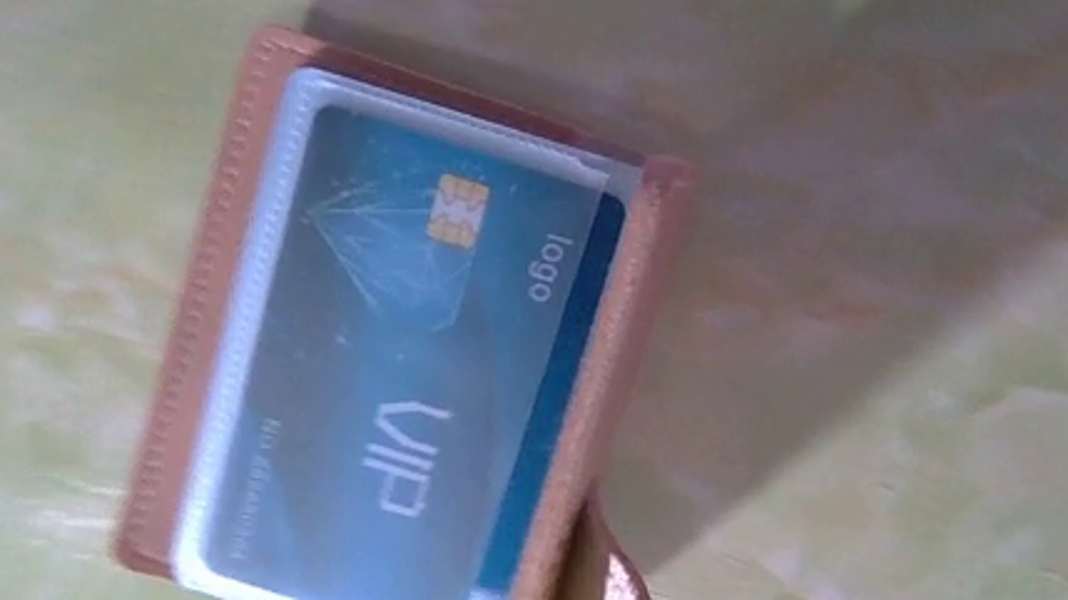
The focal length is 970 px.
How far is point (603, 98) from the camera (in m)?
0.175
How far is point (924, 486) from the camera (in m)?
0.189
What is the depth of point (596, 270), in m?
0.168
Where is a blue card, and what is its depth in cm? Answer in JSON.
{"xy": [426, 255], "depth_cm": 16.5}
